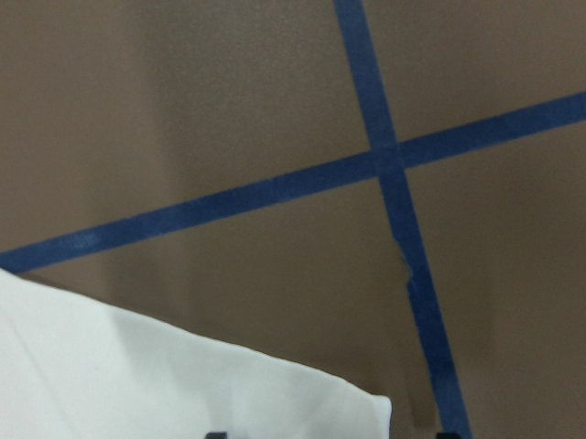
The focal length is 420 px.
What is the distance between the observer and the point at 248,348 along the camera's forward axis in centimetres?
16.6

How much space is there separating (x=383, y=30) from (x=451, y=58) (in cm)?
2.7

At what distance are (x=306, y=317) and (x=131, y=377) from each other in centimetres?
7.4

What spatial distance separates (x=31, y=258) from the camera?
170 mm

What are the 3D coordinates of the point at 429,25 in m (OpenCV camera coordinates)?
(0.050, -0.072, 0.157)

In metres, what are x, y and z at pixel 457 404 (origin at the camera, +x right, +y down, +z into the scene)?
(0.063, 0.072, 0.163)

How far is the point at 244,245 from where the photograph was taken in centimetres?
16.4

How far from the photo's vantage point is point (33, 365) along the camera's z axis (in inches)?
6.69

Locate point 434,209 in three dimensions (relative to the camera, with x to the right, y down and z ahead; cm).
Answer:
(5.3, -0.3, 16.0)

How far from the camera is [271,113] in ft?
0.529

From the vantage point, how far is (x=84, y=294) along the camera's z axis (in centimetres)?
16.9

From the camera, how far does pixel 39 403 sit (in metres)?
0.170

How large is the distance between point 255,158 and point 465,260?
0.290ft

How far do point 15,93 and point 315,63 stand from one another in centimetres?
11.9

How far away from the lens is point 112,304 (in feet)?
0.554

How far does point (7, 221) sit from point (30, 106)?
1.85 inches

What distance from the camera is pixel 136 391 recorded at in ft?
0.552

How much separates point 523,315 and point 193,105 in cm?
14.9
